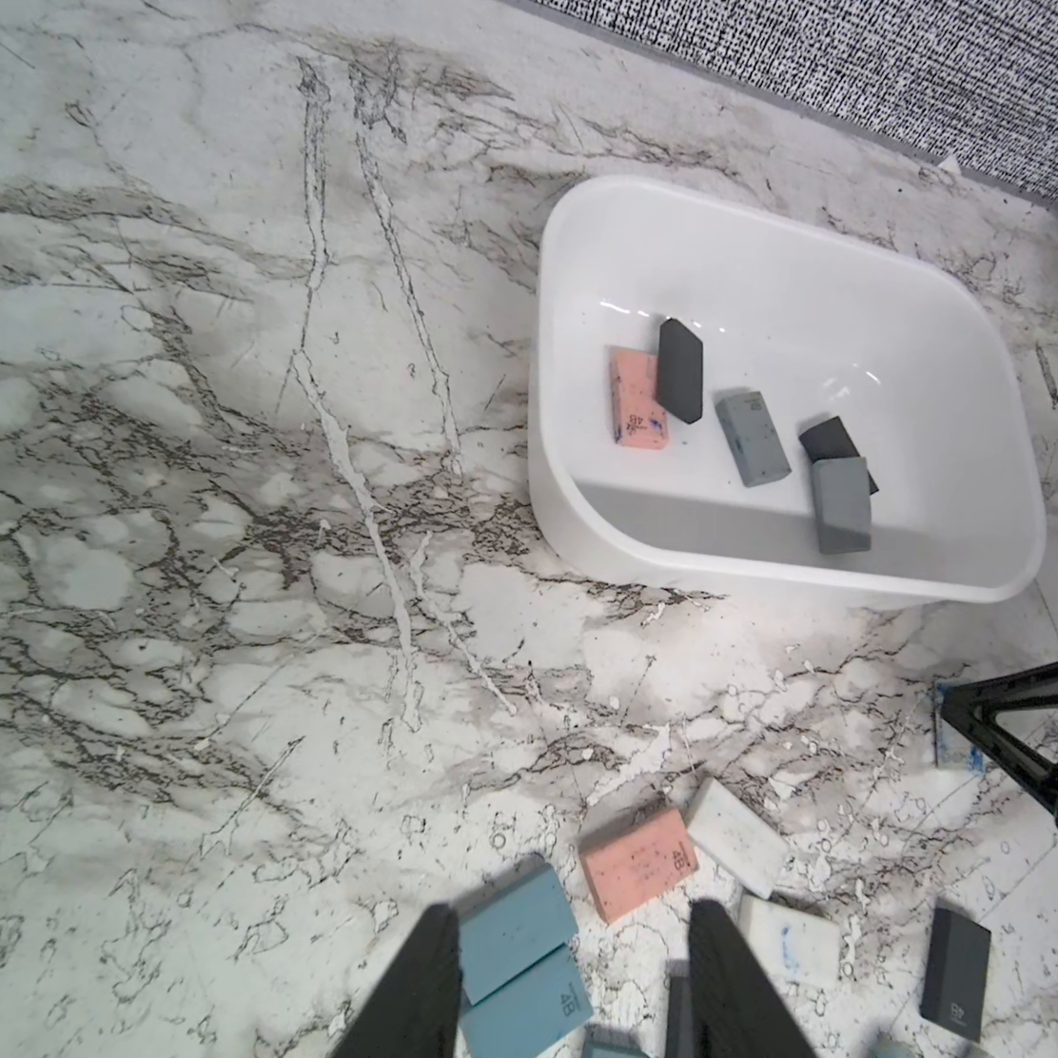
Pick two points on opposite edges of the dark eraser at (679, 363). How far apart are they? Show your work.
Actual size ~ 4.6 cm
Endpoints: (679, 322), (679, 419)
Apparent size = 419 - 322 = 97 px
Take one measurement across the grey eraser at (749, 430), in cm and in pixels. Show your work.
Actual size ~ 4.4 cm
Endpoints: (735, 394), (769, 482)
Apparent size = sqrt((769 - 735)**2 + (482 - 394)**2) = 94 px
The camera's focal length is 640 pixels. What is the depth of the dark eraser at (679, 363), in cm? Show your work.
Distance = focal length * actual size / apparent size = 640 * 4.6 / 97 = 30.4 cm
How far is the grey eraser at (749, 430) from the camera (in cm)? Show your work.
Distance = focal length * actual size / apparent size = 640 * 4.4 / 94 = 30.0 cm
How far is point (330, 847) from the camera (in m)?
0.222
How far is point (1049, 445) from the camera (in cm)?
40.2
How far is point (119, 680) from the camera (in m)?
0.216
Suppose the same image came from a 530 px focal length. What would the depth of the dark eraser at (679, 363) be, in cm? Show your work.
Distance = focal length * actual size / apparent size = 530 * 4.6 / 97 = 25.1 cm
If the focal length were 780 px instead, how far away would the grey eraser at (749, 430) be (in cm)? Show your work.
Distance = focal length * actual size / apparent size = 780 * 4.4 / 94 = 36.5 cm
